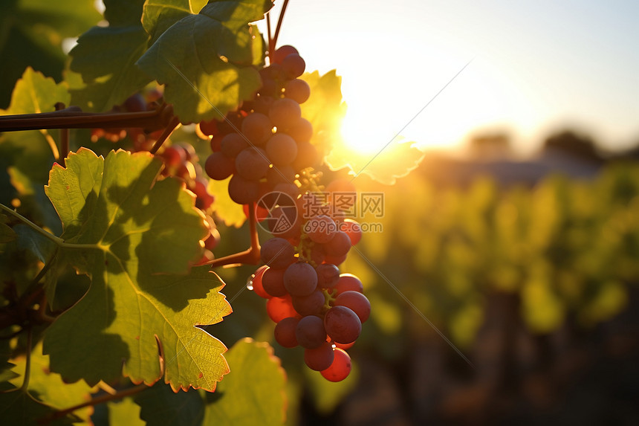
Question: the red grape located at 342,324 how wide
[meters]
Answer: Best guess: 0.015 meters.

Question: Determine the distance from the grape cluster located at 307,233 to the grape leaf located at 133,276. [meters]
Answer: About 0.080 meters.

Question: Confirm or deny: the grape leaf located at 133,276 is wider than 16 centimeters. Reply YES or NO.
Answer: NO

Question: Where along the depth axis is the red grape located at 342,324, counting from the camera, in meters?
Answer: About 0.269 meters.

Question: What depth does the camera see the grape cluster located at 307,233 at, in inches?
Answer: It's roughly 11.2 inches from the lens.

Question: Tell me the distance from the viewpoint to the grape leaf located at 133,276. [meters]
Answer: That's 0.273 meters.

